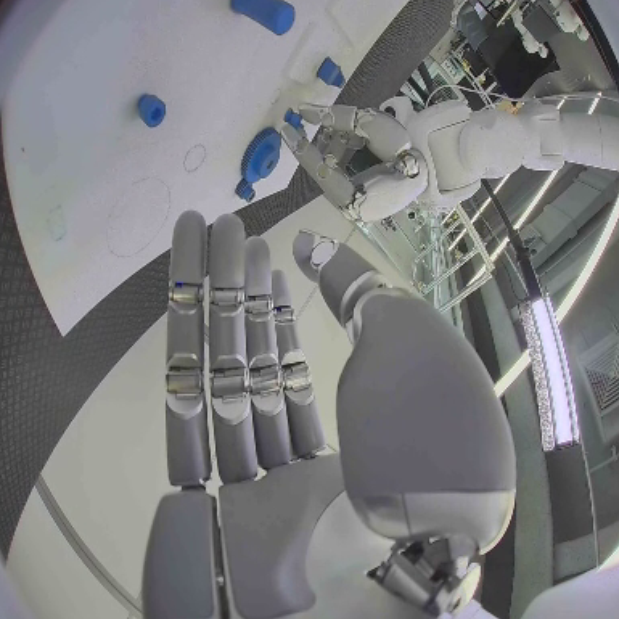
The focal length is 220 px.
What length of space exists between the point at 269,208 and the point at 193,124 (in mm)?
297

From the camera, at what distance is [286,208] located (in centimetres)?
53.8

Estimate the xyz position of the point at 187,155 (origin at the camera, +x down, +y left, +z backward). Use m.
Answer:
(-0.108, 0.107, -0.157)

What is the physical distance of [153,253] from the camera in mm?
196

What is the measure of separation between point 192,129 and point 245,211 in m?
0.20

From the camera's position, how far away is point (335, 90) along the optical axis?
26.6 centimetres

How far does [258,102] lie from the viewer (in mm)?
180

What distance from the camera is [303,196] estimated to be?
1.946ft

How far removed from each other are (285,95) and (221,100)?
90 millimetres

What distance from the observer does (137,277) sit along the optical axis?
19.5cm

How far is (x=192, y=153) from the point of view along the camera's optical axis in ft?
0.53

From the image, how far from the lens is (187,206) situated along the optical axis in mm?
202

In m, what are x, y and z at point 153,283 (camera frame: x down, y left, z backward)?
(-0.028, 0.194, -0.231)

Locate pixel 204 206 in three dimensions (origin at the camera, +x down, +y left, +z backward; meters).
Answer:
(-0.097, 0.124, -0.231)

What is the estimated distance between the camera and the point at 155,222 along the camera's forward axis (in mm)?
173
